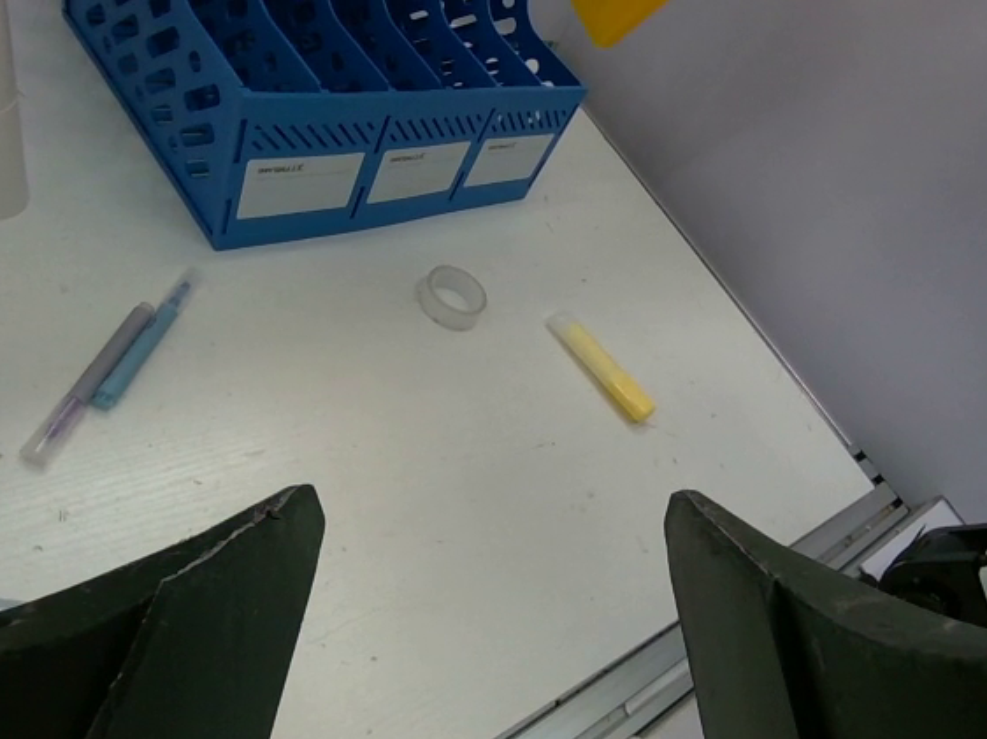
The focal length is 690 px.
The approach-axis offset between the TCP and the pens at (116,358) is 8 in.
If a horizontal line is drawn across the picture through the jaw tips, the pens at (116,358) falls above it.
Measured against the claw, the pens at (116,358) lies left.
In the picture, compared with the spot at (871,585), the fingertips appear higher.
